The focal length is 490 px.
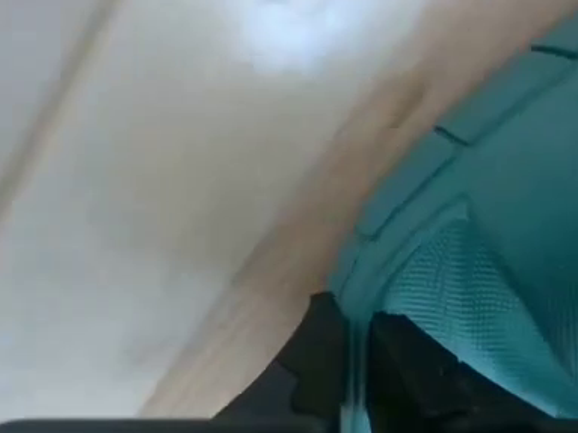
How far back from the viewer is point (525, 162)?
0.104 meters

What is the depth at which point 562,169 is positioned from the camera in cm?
10.6

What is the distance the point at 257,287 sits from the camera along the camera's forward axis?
10.6 centimetres

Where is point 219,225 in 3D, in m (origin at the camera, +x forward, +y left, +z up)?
(0.097, 0.014, -0.002)

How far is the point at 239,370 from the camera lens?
0.377 feet

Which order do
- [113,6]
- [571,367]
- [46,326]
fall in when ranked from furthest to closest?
[571,367] → [46,326] → [113,6]

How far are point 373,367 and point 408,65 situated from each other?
56 mm

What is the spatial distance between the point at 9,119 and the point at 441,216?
0.272 ft

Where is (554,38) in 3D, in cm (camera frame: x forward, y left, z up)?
(9.8, -5.4, 3.6)

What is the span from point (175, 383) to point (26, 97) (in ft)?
0.223

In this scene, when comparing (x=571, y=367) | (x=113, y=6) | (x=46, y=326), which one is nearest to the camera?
(x=113, y=6)

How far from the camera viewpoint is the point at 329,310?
0.097m

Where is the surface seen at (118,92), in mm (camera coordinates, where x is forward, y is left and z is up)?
(82, 28, 20)

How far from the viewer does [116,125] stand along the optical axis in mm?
85

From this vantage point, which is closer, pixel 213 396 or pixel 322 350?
pixel 322 350

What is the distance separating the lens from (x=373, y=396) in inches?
3.33

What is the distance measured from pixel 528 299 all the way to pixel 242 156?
7.6 centimetres

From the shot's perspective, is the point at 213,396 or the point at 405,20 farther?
the point at 213,396

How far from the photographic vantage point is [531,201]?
10.7cm

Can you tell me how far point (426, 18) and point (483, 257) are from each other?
5.3 cm

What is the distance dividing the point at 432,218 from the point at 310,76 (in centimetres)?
4.0

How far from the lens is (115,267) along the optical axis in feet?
0.314

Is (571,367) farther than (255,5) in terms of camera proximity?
Yes
